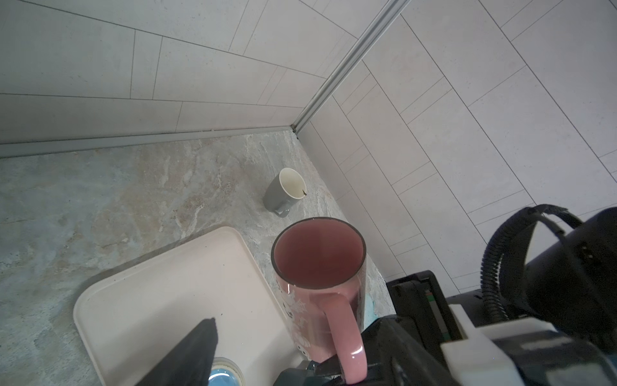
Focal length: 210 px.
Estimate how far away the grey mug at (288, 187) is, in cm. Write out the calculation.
Physical span ≈ 12.1 cm
Edge pixels: (267, 210), (300, 175)
Span in pixels = √((300 - 267)² + (210 - 175)²) = 48 px
Distance from the camera = focal length × physical span / span in pixels = 210 × 12.1 / 48 = 52.9 cm
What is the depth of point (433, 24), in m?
0.56
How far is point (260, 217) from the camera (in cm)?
54.6
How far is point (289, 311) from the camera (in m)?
0.19
